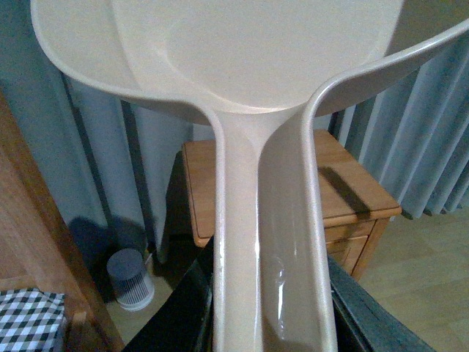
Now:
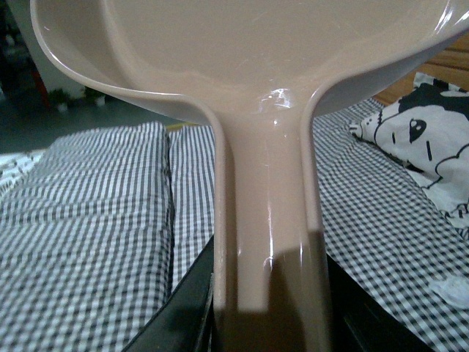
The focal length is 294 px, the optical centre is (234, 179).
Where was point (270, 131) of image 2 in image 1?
moved
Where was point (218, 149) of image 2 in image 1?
moved
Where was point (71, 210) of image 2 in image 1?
out of view
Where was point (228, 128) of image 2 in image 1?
moved
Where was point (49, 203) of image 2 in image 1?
out of view
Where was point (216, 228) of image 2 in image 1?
moved
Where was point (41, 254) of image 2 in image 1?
out of view
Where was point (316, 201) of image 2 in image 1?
moved
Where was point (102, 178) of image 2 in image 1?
out of view
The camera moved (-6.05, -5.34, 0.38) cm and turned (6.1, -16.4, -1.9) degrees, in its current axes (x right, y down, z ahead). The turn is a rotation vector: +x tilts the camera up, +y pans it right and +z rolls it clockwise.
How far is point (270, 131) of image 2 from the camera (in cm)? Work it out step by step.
Match in image 1: it moved, so can't triangulate
Estimated depth ≈ 10.2 cm
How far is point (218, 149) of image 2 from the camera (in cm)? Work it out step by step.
Match in image 1: it moved, so can't triangulate
Estimated depth ≈ 8.9 cm
